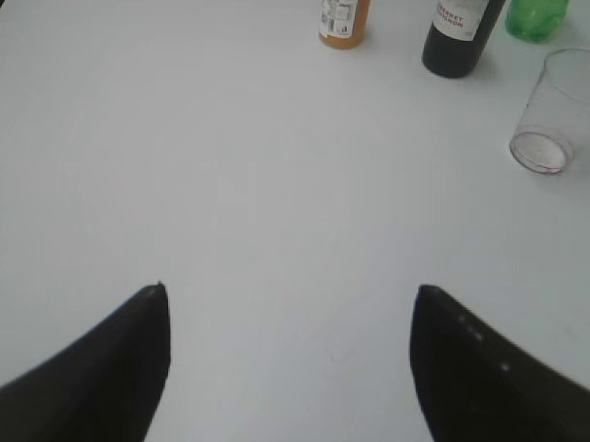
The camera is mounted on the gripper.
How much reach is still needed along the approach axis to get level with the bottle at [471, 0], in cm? about 37.9 centimeters
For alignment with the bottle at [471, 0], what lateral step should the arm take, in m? 0.171 meters to the right
